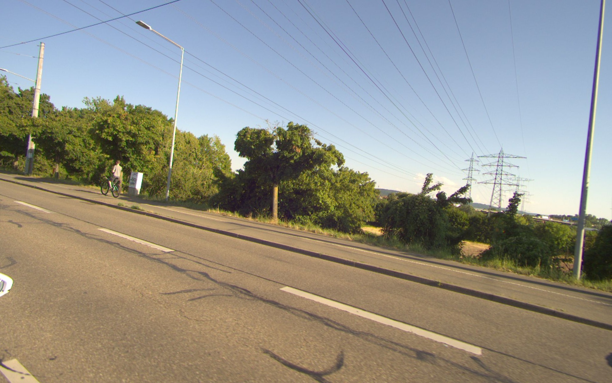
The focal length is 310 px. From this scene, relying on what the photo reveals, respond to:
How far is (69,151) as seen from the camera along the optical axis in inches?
988

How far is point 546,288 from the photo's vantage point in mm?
7559

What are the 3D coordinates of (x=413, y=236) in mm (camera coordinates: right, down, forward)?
(4653, 1517, 13799)

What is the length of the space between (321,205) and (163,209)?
25.1 feet

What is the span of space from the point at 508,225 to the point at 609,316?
7.74 m

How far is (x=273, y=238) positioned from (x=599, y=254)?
47.5 ft

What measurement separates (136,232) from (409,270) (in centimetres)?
724

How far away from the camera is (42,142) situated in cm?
2515

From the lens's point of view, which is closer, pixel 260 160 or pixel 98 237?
pixel 98 237

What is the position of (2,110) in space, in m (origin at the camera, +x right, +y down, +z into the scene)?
(-45.75, -12.90, 47.17)

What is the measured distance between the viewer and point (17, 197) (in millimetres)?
13132

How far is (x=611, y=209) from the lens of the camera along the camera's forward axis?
15961 mm

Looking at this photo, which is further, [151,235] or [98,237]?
[151,235]

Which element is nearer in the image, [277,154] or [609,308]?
[609,308]

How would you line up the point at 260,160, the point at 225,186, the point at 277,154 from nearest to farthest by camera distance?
1. the point at 277,154
2. the point at 260,160
3. the point at 225,186

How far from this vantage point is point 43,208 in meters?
10.8

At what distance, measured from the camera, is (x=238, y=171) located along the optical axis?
17.3 metres

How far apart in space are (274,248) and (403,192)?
8.39m

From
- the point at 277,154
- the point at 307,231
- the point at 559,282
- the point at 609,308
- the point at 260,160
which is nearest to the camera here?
the point at 609,308

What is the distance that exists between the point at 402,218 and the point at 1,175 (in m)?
32.0

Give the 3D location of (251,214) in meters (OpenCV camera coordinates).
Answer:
(-3.13, 0.75, 17.55)

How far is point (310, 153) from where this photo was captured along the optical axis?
44.6 ft

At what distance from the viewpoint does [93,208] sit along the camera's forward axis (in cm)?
1277
